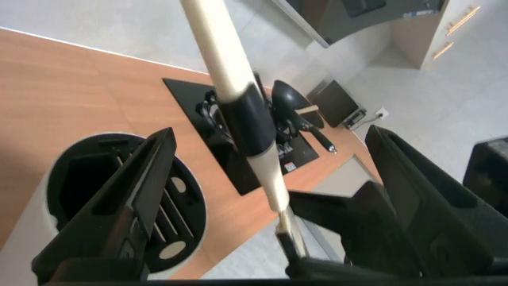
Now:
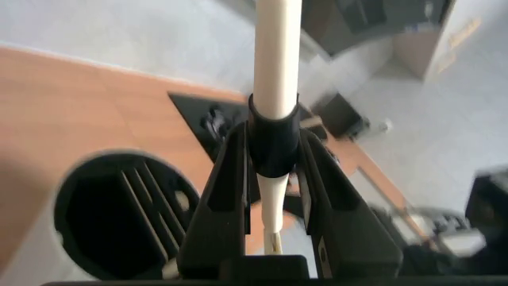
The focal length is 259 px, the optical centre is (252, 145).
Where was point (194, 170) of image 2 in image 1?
[189, 156]
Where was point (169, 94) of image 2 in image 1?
[164, 79]
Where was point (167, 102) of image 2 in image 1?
[162, 88]
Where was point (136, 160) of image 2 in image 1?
[131, 142]
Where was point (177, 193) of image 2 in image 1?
[173, 179]
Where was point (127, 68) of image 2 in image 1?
[120, 52]
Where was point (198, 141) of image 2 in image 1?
[194, 127]
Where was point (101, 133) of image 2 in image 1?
[95, 118]
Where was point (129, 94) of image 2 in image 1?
[123, 79]
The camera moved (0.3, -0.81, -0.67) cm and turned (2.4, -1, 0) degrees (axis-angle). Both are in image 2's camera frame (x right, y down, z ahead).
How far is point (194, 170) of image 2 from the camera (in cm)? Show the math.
Same point in image 1: (189, 156)
Lens distortion: small
Without the rotation = (189, 156) rotated by (-2.4, 1, 0) degrees = (194, 167)
Shift in y = 167 - 170 = -3 px, too small to triangulate
Depth by eye ≈ 64.5 cm
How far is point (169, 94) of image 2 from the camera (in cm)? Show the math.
Same point in image 1: (164, 79)
Lens distortion: small
Without the rotation = (164, 79) rotated by (-2.4, 1, 0) degrees = (170, 91)
Shift in y = 91 - 94 = -3 px, too small to triangulate
Depth by eye ≈ 79.1 cm
